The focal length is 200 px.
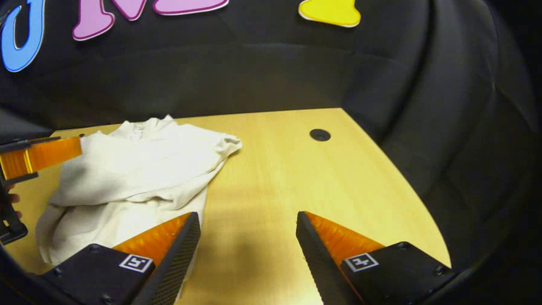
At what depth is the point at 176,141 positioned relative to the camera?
0.43 meters

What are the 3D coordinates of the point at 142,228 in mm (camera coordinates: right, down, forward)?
(-204, 151, 250)

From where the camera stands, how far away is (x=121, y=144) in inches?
15.04

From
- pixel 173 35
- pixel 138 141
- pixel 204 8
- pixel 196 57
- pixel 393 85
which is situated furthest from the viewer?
pixel 393 85

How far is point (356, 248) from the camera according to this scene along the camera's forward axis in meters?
0.09

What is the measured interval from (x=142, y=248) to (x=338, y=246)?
0.373 feet

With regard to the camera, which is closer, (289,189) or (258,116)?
(289,189)

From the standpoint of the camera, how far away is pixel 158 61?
342 millimetres

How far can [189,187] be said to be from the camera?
11.86 inches

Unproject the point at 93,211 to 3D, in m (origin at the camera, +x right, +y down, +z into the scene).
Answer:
(-0.320, 0.141, 0.234)

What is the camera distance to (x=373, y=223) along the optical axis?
0.29m

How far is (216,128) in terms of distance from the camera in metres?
0.50

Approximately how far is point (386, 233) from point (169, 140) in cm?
52.2

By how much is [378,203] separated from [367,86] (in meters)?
0.40

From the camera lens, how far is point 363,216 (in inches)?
12.10

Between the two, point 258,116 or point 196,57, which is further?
point 258,116

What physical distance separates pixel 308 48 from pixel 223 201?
0.42 m

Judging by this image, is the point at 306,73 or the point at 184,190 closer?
the point at 184,190

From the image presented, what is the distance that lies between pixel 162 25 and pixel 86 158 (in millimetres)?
371

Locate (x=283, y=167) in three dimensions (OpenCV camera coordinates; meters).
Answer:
(0.027, 0.037, 0.401)

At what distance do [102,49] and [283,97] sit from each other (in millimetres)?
505

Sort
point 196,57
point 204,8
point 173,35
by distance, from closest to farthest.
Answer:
point 204,8 → point 173,35 → point 196,57

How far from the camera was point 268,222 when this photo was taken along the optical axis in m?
0.30
